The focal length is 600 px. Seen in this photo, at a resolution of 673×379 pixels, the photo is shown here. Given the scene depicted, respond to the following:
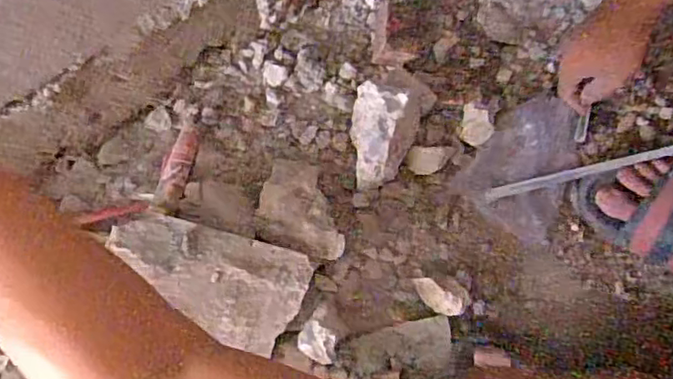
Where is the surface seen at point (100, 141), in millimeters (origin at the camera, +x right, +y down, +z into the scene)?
(-255, -52, 649)

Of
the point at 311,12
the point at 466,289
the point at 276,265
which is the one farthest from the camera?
the point at 311,12

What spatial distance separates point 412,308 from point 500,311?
0.308ft

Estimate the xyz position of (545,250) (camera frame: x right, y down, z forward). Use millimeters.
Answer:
(226, 66, 648)

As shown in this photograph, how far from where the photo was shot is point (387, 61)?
691 millimetres

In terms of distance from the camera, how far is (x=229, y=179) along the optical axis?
62.8 cm

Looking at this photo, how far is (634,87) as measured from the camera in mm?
673

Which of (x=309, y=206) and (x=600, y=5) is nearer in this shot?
(x=309, y=206)

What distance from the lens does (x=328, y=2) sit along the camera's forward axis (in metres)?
0.703

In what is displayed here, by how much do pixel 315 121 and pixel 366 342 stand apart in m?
0.249

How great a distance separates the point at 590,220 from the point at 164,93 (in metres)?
0.482

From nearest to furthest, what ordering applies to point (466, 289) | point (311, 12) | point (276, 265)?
point (276, 265)
point (466, 289)
point (311, 12)

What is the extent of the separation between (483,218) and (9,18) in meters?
0.481

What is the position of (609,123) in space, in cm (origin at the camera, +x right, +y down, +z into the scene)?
(30.4, -7.4, 66.6)

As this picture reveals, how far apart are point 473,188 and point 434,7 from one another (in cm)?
22.4

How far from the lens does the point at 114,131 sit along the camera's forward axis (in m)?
0.654

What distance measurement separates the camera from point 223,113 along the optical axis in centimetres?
66.9

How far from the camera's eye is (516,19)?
2.328 ft

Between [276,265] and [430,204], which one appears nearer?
[276,265]

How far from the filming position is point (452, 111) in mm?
671

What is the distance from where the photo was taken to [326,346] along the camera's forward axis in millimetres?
569

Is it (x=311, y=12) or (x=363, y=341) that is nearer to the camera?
(x=363, y=341)

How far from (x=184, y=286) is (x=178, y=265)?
0.80 inches
